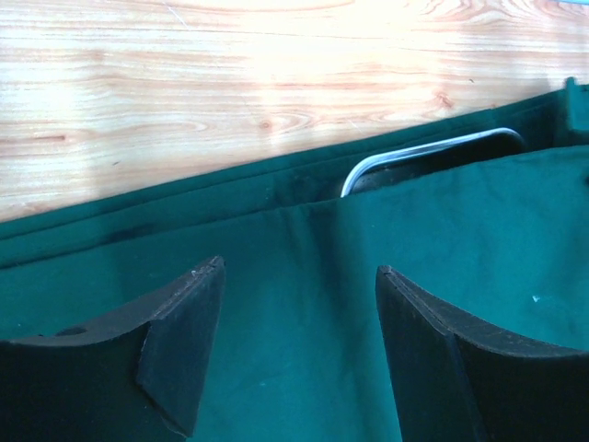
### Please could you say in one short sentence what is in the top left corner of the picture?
It is a pale surface with a wood grain.

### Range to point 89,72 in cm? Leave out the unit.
17.1

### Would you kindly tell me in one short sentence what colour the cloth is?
The cloth is dark teal green.

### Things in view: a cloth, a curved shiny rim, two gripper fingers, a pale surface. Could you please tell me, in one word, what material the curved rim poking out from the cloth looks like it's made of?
Metal

